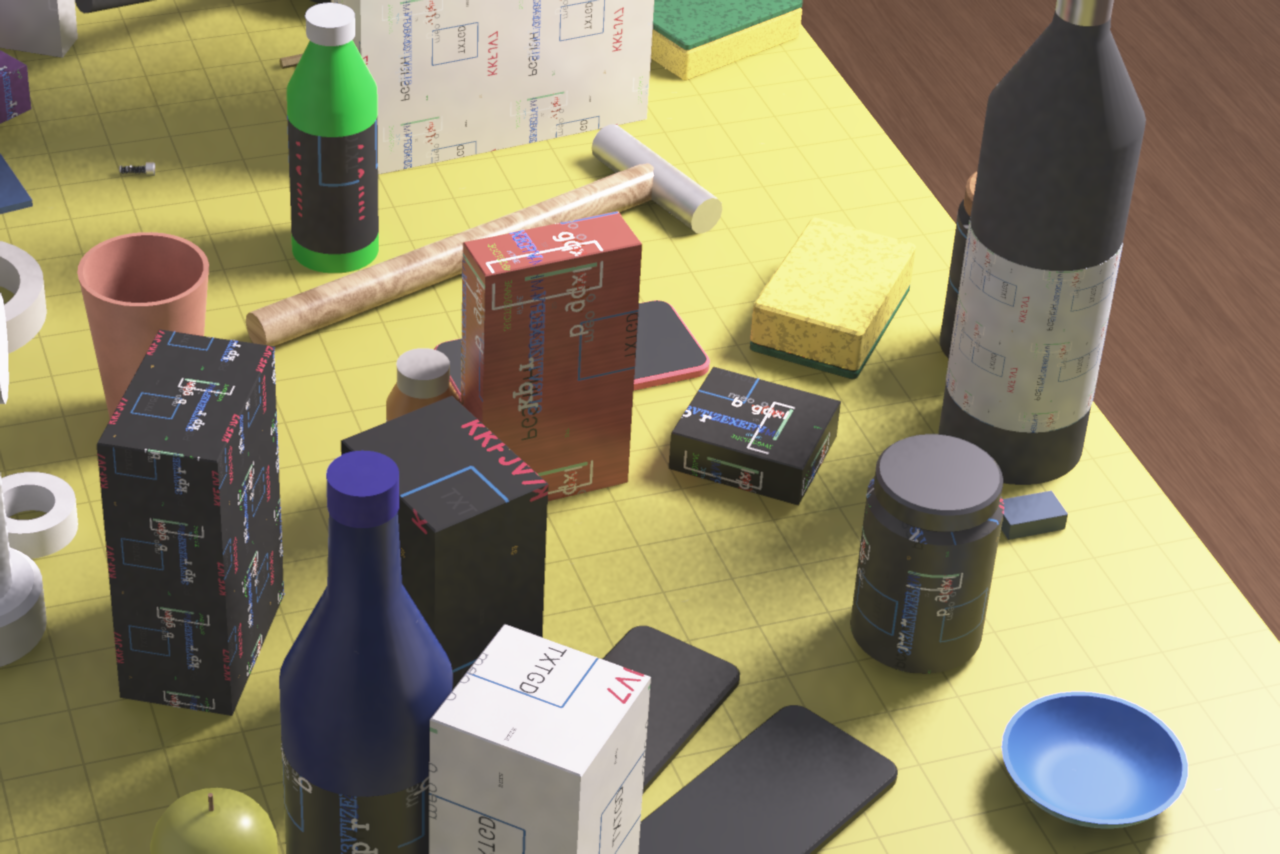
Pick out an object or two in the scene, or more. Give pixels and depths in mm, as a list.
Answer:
- bottle (1044,248): 1522 mm
- box (555,347): 1523 mm

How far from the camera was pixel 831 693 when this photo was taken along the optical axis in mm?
1476

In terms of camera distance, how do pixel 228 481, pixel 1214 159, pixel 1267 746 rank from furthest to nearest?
pixel 1214 159 > pixel 1267 746 > pixel 228 481

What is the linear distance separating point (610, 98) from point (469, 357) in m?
0.43

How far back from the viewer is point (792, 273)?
1.72 metres

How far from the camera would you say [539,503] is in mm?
1360

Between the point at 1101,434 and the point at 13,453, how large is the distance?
653mm

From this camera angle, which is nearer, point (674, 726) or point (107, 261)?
point (674, 726)

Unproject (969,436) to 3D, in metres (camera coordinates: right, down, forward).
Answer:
(0.196, 0.006, 1.620)

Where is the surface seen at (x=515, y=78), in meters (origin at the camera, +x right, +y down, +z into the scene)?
(-0.085, -0.237, 1.859)

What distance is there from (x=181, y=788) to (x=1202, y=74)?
2.21 m

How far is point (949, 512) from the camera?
1419 millimetres

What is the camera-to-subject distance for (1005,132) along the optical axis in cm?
149.8

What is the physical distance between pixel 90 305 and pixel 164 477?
243mm

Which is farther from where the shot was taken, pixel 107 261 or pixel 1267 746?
pixel 107 261

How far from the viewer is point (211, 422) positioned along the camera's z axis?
1357 mm

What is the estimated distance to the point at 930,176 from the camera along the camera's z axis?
3.10 meters

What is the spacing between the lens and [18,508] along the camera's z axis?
155.9cm
